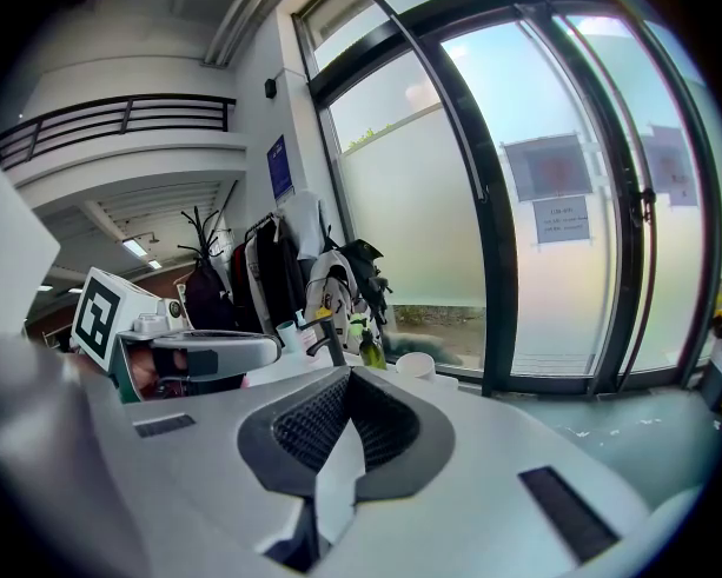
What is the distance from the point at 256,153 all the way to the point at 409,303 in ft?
6.467

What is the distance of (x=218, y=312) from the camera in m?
0.933

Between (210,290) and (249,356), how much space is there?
114.6 centimetres

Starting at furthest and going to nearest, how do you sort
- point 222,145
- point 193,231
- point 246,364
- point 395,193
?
point 193,231 > point 222,145 > point 395,193 > point 246,364

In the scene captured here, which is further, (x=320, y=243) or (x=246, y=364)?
(x=320, y=243)

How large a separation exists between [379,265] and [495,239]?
785mm

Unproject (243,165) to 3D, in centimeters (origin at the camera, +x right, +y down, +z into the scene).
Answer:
(-130.2, -136.8, 149.0)

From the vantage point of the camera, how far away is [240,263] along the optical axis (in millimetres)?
1123

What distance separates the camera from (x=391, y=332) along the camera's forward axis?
1.615 meters

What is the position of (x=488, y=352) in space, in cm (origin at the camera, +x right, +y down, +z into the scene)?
(77.9, 39.3, 93.0)

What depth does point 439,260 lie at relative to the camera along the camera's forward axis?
104.3 centimetres

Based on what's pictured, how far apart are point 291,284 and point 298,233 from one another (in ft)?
0.983

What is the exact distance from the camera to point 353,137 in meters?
1.082

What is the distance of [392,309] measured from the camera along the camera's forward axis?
1.436 metres

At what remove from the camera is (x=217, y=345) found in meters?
0.115

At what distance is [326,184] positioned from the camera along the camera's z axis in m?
1.182

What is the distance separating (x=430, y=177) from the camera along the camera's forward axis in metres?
0.901

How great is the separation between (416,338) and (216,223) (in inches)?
144.71

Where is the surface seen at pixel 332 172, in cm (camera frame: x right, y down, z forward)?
(-21.3, -89.2, 119.6)

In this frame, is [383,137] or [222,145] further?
[222,145]

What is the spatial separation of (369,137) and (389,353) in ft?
6.011

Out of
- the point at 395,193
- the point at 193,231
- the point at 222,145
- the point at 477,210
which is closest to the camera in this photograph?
the point at 477,210
